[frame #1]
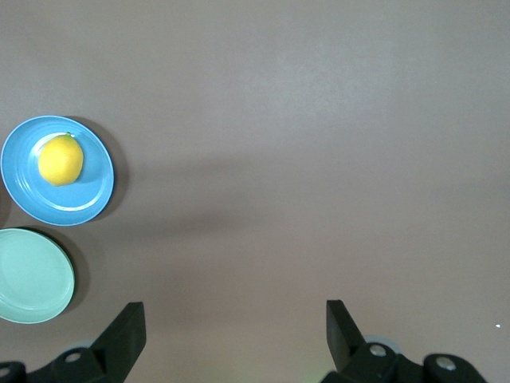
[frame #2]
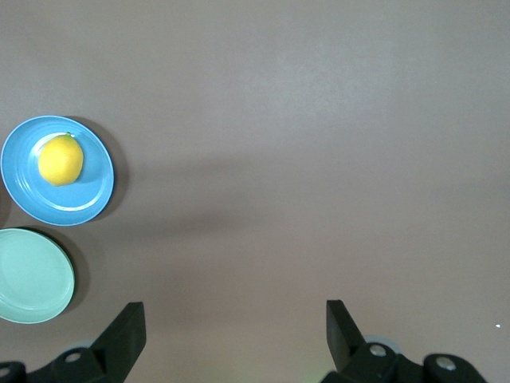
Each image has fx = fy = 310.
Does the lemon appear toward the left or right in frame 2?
Left
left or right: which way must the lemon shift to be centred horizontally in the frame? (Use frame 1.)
Right
